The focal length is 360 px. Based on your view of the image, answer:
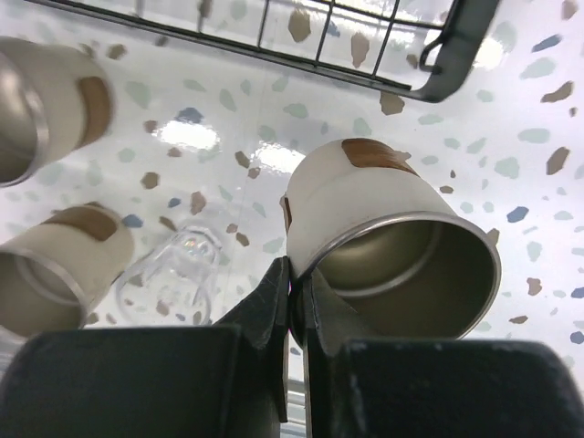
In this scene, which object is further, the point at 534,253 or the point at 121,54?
the point at 534,253

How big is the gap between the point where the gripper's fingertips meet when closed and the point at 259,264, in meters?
0.159

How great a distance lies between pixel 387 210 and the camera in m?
0.115

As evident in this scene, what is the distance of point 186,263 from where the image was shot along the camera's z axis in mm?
307

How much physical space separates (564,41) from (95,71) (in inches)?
11.87

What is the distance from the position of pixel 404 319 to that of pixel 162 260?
0.222 metres

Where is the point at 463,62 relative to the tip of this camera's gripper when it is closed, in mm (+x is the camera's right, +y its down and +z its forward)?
(83, -98, 27)

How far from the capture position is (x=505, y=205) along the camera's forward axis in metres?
0.271

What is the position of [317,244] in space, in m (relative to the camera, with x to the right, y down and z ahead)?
(0.006, 0.006, 0.118)

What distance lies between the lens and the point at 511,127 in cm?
24.6

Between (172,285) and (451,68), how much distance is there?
0.270 m

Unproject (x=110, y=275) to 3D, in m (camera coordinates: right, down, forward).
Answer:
(-0.139, 0.037, 0.263)

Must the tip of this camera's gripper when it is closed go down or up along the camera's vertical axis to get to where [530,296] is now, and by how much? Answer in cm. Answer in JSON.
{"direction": "down", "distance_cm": 4.3}

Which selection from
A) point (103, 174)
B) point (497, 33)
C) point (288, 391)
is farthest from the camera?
point (288, 391)

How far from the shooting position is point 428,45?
22.5 cm

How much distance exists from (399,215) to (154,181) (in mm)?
221

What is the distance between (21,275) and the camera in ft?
0.856

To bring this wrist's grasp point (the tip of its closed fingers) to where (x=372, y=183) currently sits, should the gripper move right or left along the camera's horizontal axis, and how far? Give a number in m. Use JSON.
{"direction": "right", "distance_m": 0.028}

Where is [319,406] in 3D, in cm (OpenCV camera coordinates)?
(0.4, 3.1, 6.1)

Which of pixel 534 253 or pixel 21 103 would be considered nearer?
pixel 21 103

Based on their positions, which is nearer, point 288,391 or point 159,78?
point 159,78

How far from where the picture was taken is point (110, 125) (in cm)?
25.9

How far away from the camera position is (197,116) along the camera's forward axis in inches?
9.99

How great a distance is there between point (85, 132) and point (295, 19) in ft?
0.495

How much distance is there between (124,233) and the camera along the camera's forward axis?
0.289 meters

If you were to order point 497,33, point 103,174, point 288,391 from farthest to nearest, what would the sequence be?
point 288,391 > point 103,174 > point 497,33

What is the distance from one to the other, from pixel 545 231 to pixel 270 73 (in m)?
0.240
